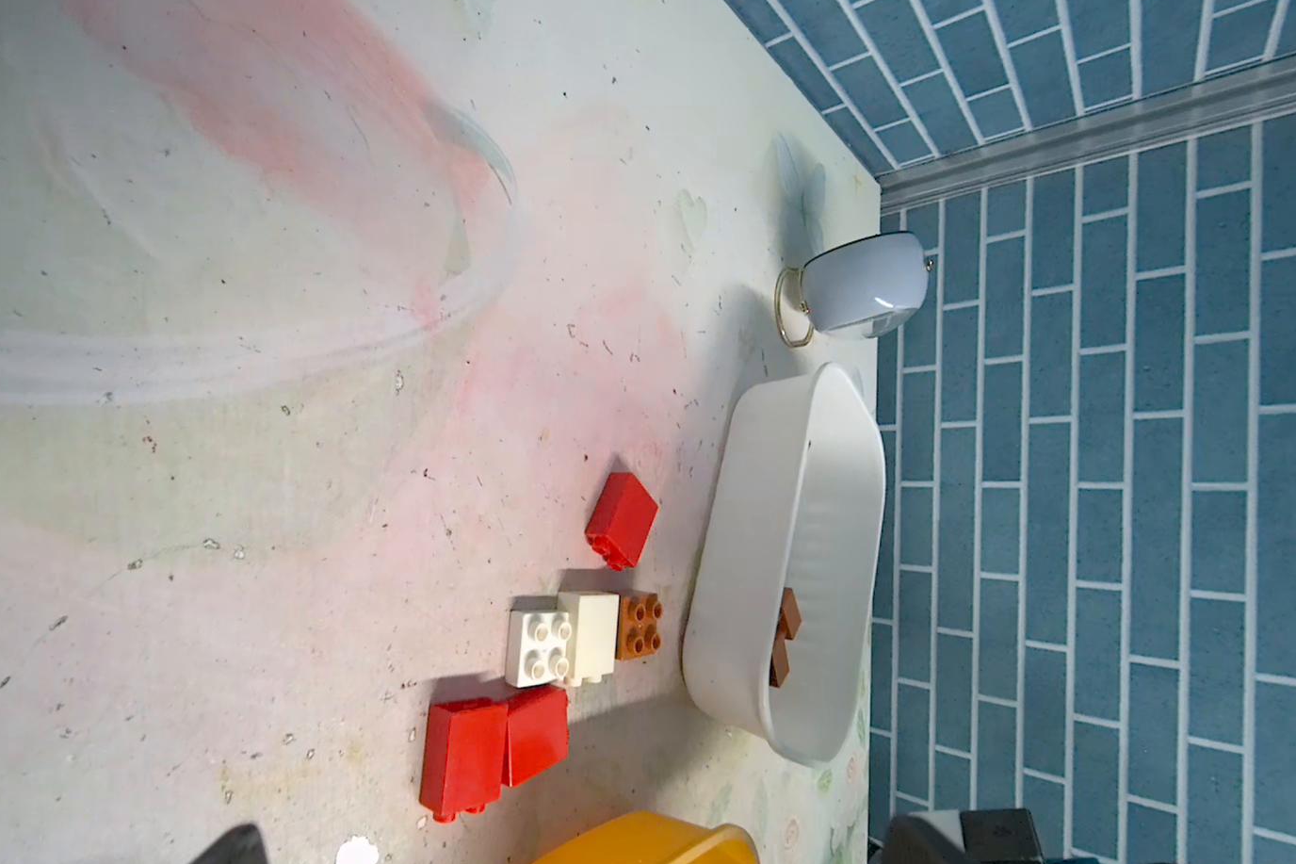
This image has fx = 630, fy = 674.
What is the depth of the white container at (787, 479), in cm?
38.4
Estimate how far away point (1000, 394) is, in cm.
69.7
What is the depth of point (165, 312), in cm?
19.5
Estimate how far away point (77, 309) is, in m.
0.180
